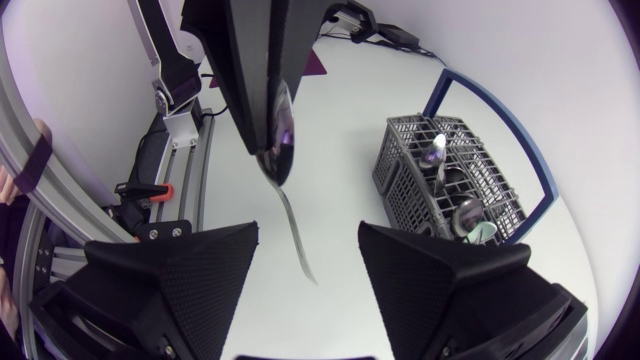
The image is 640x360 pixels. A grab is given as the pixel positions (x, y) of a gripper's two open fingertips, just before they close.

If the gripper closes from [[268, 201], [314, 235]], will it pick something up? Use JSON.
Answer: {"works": true}

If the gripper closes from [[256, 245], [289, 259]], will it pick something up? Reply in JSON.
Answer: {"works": false, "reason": "misses"}

